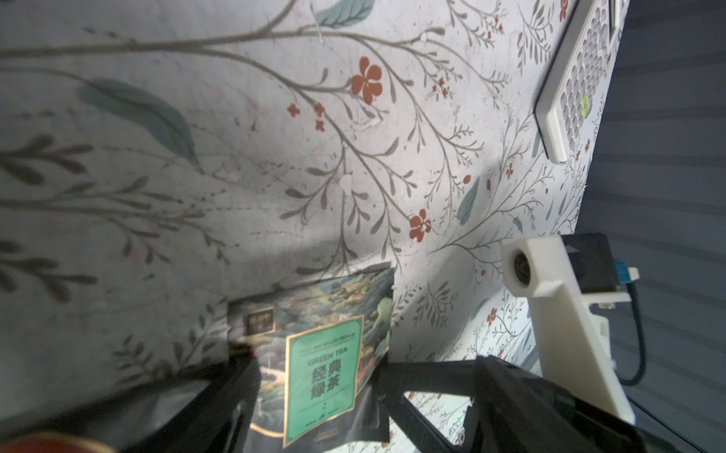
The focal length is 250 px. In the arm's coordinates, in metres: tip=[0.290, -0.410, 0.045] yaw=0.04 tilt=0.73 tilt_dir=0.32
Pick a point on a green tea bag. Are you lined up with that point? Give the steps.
Green tea bag: at (323, 376)
Going straight down, the gripper lands at: (323, 332)
Error right in the image ≈ -0.002 m
Error up in the image ≈ -0.022 m
Image right, in the arm's axes = (cos(yaw), sin(yaw)) = (cos(0.04), sin(0.04)) = (0.999, 0.040)
Image up, in the arm's axes = (-sin(yaw), cos(yaw)) = (-0.040, 0.999)
Move = error right × image right + error up × image up = -0.002 × (0.999, 0.040) + (-0.022) × (-0.040, 0.999) = (-0.001, -0.022) m
Goal = tip + move = (0.290, -0.410) + (-0.001, -0.022) = (0.289, -0.432) m
Length of the move = √((-0.001)² + (-0.022)²) = 0.022 m
Lined up (within 0.02 m)? 0.022 ≥ 0.02, so no
